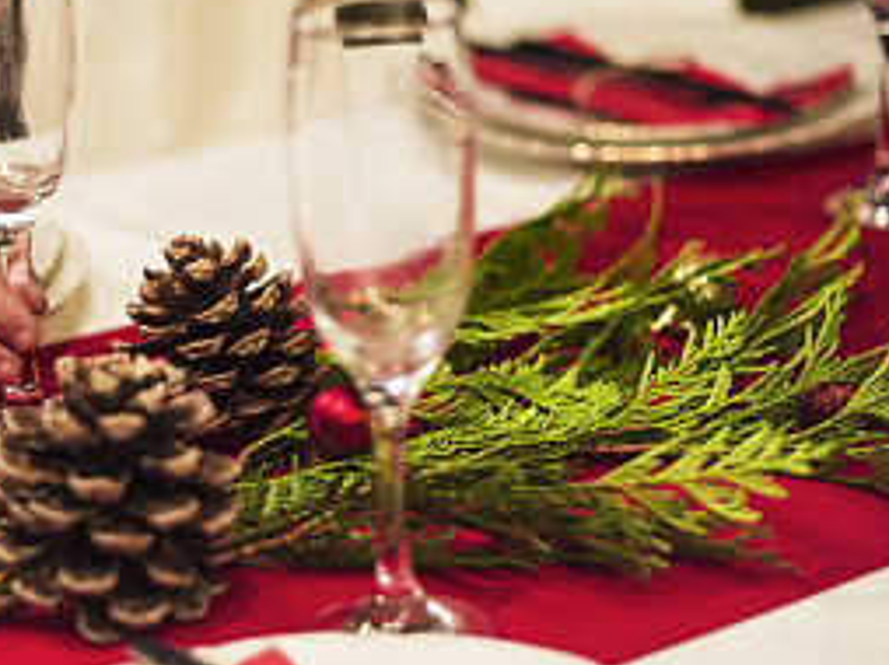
How long is the folded napkin seen at (652, 92) at its longest point? Tell me briefly. Roughly 0.19 m.
What's the distance between the knife seen at (638, 75) and the pine cone seen at (113, 498)? Tell me briefly. ~0.66 m
Range to the pine cone seen at (113, 498)? Tell me briefly. That's 1.10 m.
